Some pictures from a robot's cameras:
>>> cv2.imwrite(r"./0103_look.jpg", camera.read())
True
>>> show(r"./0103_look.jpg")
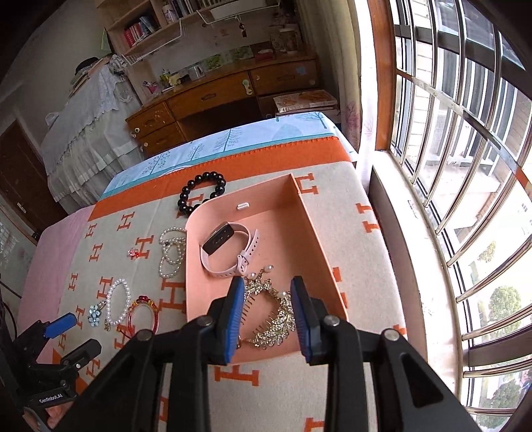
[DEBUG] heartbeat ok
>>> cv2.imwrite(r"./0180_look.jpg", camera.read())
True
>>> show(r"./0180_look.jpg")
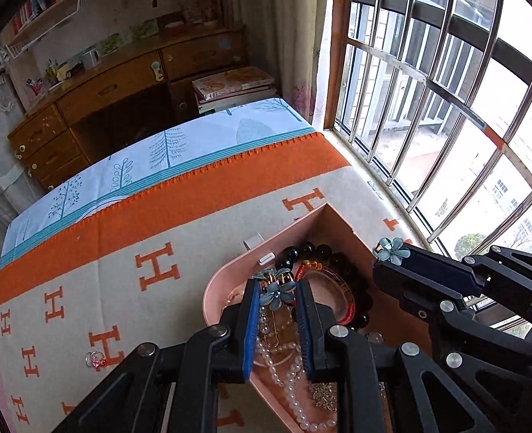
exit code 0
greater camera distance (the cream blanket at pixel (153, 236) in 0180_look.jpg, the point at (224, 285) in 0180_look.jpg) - the cream blanket at pixel (153, 236) in 0180_look.jpg
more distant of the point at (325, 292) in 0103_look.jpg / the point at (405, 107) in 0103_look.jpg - the point at (405, 107) in 0103_look.jpg
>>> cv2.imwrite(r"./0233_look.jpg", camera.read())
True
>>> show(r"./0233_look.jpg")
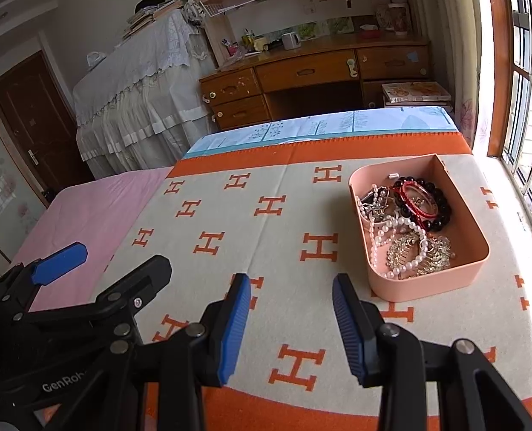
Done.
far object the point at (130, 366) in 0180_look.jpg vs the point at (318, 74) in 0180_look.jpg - the point at (318, 74) in 0180_look.jpg
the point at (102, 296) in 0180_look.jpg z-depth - 20.2 cm
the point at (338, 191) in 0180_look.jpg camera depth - 26.4 cm
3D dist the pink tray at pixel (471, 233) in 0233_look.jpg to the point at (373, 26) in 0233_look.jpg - 143.9 cm
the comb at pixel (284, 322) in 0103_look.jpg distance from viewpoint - 16.4 cm
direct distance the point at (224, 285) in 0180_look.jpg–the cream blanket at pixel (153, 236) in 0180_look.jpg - 12.2 cm
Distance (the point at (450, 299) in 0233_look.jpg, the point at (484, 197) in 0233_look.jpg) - 17.2 cm
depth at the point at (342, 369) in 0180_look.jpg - 6.0 cm
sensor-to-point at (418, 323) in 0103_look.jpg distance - 42.4 cm
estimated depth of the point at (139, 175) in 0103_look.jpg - 45.9 cm
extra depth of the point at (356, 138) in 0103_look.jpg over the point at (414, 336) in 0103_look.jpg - 16.0 cm
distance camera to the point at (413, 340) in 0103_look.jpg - 43.6 cm
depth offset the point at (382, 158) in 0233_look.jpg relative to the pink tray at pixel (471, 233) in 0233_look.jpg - 18.6 cm
